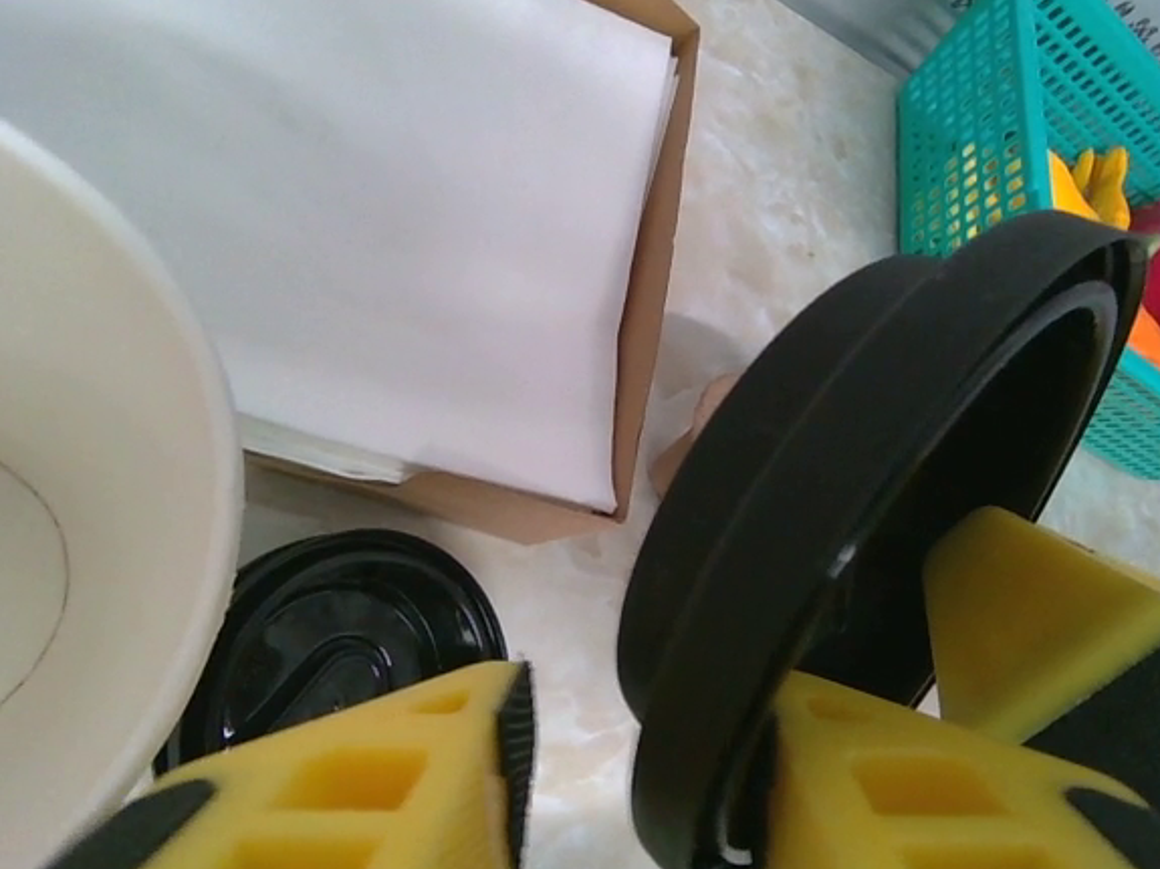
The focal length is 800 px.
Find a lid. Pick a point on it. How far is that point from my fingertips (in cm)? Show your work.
Where the fingertips would meet: pixel (639, 703), depth ≈ 9.4 cm
Lid: pixel (931, 392), depth ≈ 6.2 cm
Forward = object depth − fingertip depth = 6.2 − 9.4 = -3.2 cm
Right of the fingertips ≈ 2.3 cm
Down from the fingertips ≈ -3.6 cm
Distance = √(forward² + right² + down²) = √((-3.2)² + 2.3² + (-3.6)²) = 5.3 cm
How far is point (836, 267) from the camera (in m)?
0.427
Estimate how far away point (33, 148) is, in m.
0.083
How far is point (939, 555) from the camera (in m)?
0.125
